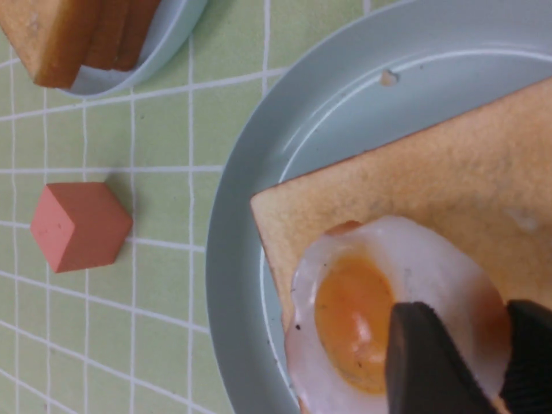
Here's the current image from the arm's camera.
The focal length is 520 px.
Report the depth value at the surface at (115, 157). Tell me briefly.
Roughly 11.7 inches.

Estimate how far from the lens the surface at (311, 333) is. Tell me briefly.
Close to 6.5 inches.

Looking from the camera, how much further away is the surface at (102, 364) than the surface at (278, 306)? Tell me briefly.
Estimated 3.6 inches.

